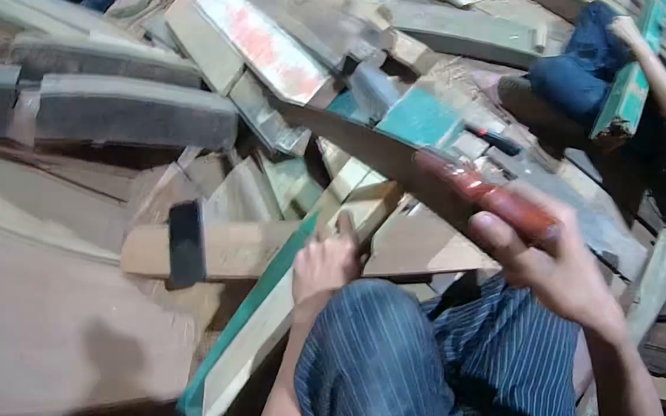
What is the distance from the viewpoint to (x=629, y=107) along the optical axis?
0.528 metres

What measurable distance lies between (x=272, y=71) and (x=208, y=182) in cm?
32.2

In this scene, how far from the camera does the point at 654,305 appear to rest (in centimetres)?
45.1

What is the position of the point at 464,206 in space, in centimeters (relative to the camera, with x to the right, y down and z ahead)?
(10.7, -0.1, 27.8)

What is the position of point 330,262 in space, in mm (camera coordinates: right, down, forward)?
(-4, 60, 398)

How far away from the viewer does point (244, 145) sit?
874 mm

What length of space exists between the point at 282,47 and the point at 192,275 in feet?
1.702

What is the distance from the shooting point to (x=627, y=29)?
0.579 meters

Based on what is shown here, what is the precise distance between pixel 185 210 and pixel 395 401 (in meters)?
0.589

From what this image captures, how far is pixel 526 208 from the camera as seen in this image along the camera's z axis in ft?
0.753

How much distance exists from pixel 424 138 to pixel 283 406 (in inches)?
16.03

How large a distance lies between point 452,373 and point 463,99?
66.9 centimetres

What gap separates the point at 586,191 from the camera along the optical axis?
0.720 m

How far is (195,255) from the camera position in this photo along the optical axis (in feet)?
2.361

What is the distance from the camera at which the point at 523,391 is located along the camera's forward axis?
0.430 meters

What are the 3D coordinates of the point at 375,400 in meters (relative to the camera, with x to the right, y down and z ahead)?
(0.031, 0.170, 0.283)

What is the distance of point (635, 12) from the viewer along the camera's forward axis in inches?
32.03
